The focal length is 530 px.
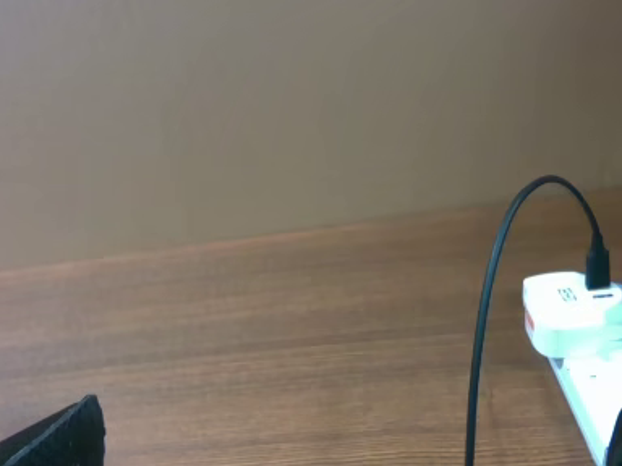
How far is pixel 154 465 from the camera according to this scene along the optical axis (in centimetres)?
34.6

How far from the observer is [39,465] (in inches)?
3.13

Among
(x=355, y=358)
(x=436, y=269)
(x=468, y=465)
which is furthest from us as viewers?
(x=436, y=269)

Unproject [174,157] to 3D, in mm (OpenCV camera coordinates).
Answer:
(-154, -86, 617)

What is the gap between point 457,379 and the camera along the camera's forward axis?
1.178ft

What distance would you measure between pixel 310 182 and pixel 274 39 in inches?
6.31

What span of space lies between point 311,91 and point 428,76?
0.413 feet

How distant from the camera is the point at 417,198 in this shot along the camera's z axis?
61.5cm

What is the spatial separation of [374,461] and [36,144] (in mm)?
524

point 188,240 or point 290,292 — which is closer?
point 290,292

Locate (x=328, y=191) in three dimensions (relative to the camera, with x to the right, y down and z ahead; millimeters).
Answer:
(22, -48, 621)

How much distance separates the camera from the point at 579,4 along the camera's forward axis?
50.8 centimetres

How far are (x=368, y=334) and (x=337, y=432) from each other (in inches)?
4.07

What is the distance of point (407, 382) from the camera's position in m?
0.366

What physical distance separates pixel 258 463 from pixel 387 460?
81 mm

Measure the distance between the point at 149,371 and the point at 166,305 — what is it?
0.349ft

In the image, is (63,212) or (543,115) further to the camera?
(63,212)

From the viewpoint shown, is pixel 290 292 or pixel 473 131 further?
pixel 473 131

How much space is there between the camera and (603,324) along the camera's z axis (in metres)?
0.307

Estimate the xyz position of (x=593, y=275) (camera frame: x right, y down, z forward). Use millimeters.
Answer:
(182, 28, 322)

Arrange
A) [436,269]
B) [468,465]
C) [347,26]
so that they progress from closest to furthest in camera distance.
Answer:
[468,465] → [436,269] → [347,26]

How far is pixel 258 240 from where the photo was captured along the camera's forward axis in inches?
24.94

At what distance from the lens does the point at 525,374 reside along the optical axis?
35.0cm
